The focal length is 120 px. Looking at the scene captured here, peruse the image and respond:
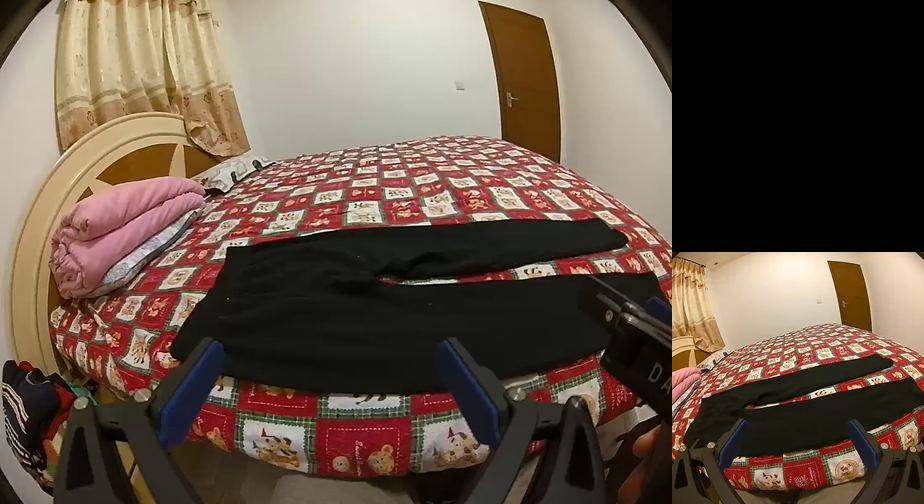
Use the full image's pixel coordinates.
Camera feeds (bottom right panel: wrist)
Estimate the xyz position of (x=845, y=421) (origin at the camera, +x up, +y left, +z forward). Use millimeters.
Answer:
(-99, -110, 244)

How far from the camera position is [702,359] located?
48.15 inches

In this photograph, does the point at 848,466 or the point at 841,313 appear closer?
the point at 848,466

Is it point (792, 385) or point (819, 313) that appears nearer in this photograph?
point (792, 385)

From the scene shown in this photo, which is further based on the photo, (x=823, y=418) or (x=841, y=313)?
(x=841, y=313)

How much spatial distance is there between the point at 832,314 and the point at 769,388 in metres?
2.514

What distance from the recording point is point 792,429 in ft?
0.851

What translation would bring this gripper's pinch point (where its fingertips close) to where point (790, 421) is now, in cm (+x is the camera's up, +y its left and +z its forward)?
(-6.1, 1.9, 15.1)

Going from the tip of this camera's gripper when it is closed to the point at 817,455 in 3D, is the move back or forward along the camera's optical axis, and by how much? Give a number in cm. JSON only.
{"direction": "forward", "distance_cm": 8.2}

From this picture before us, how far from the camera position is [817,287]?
196.4 centimetres

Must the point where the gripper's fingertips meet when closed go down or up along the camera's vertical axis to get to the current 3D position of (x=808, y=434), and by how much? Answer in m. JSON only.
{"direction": "down", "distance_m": 0.080}

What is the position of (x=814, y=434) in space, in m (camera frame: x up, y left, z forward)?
(-0.123, -0.037, 0.238)

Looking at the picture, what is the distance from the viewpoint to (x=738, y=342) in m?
2.229

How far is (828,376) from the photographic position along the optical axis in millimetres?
397

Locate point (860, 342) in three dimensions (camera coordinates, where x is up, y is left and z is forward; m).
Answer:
(0.229, -0.390, 0.651)

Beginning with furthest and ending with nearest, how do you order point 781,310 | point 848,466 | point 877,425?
point 781,310, point 877,425, point 848,466

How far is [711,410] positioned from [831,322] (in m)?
2.652

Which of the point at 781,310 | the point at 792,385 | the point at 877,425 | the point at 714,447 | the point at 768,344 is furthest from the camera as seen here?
the point at 781,310

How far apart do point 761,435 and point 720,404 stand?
254mm

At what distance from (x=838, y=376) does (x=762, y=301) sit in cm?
235.3

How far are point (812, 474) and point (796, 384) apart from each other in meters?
0.282

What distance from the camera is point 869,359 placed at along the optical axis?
1.437 ft

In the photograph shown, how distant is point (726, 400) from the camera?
0.400 meters

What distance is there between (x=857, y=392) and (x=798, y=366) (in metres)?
0.300

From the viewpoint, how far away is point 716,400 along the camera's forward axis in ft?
1.372

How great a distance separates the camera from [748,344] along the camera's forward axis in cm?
229.6

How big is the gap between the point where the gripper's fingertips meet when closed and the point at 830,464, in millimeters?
158
